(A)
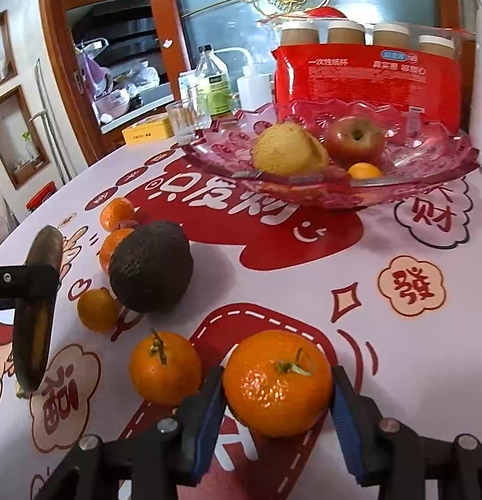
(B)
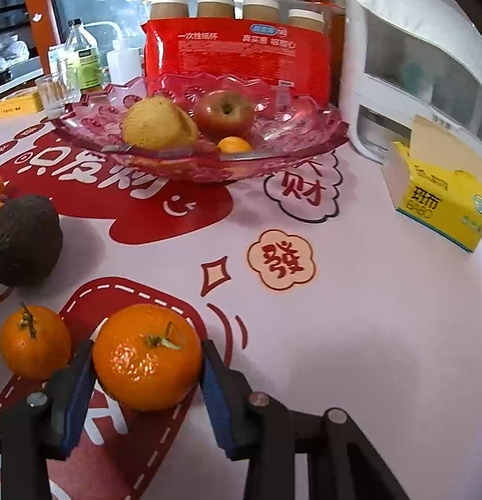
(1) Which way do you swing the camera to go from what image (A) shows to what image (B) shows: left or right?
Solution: Right
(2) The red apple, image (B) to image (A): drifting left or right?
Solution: Right
